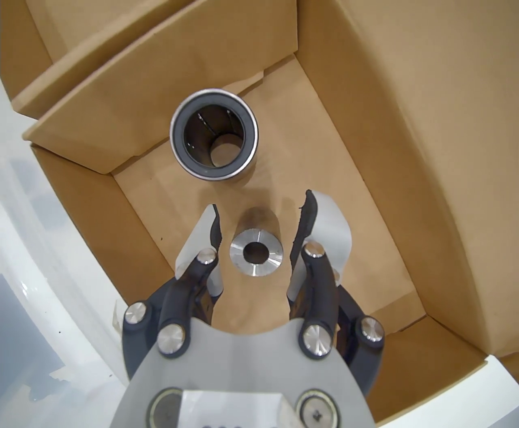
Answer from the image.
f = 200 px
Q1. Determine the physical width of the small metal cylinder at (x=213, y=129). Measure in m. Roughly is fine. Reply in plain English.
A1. I'd estimate 0.05 metres.

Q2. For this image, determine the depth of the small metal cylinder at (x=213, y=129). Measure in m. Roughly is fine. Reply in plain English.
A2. It's 0.15 metres away.

